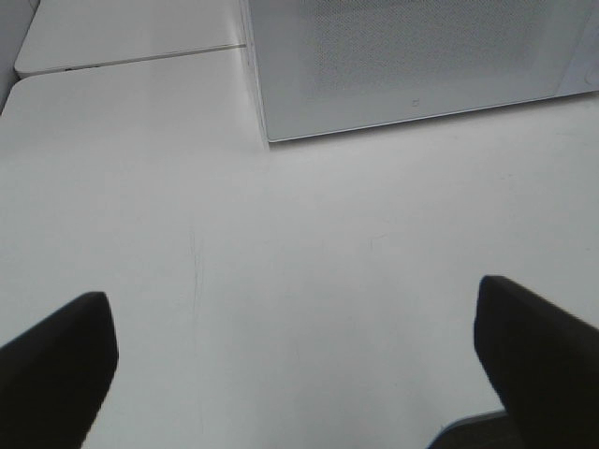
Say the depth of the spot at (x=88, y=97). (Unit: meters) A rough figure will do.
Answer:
It's about 0.64 m away.
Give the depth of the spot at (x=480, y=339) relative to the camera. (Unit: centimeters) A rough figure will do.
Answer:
12 cm from the camera.
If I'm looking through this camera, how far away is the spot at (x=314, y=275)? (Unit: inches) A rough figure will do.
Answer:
Roughly 17 in.
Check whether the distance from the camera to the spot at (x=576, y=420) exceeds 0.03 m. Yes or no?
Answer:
Yes
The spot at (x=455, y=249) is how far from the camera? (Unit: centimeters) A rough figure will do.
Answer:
It's about 42 cm away.
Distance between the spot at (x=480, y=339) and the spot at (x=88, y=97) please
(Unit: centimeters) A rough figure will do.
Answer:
Estimated: 65 cm.
